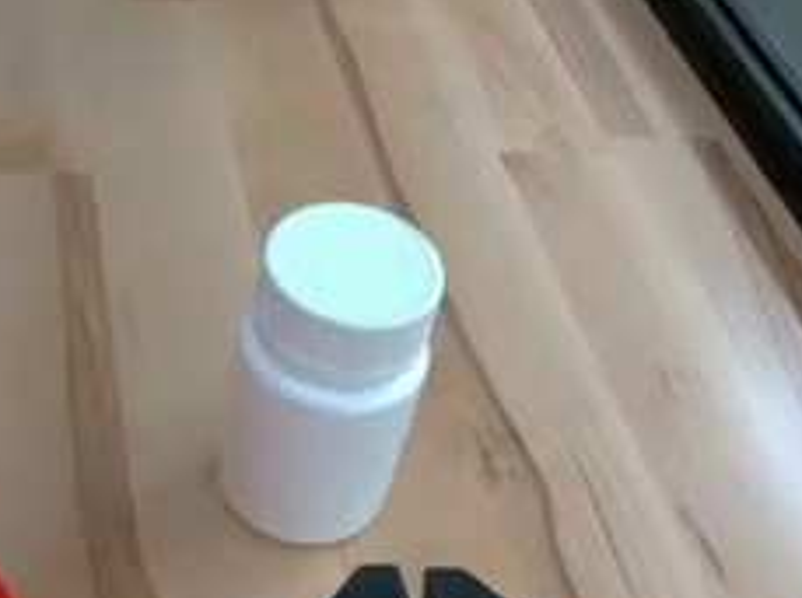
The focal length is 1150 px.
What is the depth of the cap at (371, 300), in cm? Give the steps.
Actual span ≈ 3.2 cm
Opposite edges: (265, 274), (432, 315)
Apparent span = √((432 − 265)² + (315 − 274)²) = 172 px
Depth = focal length × actual span / apparent span = 1150 × 3.2 / 172 = 21.4 cm
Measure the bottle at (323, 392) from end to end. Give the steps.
Actual span ≈ 7.6 cm
Opposite edges: (287, 538), (370, 206)
Apparent span = √((370 − 287)² + (538 − 206)²) = 342 px
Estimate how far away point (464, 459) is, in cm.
28.8
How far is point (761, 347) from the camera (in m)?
0.335
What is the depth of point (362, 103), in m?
0.380
